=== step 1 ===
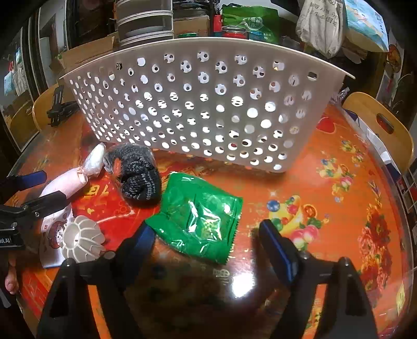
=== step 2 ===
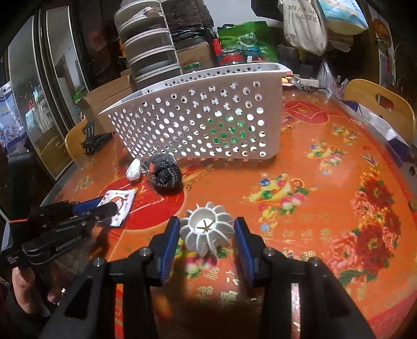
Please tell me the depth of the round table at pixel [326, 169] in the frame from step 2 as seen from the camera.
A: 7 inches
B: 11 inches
A: 7 inches
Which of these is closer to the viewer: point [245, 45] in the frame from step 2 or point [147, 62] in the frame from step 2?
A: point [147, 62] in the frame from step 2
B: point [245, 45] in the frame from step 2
A: point [147, 62] in the frame from step 2
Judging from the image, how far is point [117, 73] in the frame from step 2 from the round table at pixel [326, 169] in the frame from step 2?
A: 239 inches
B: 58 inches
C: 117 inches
B: 58 inches
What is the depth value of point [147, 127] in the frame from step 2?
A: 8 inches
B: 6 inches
A: 8 inches
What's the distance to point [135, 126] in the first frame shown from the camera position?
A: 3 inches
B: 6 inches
B: 6 inches
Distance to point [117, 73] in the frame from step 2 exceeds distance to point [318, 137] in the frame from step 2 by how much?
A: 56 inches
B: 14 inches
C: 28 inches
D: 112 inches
C: 28 inches
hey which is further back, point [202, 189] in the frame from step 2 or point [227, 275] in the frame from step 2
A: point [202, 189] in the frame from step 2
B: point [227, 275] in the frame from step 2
A: point [202, 189] in the frame from step 2
